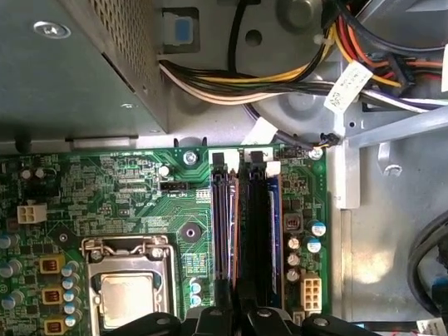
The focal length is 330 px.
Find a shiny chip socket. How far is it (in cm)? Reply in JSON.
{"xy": [127, 287], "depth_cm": 19.0}
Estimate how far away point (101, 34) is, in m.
0.073
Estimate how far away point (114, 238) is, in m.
0.190
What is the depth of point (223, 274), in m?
0.175
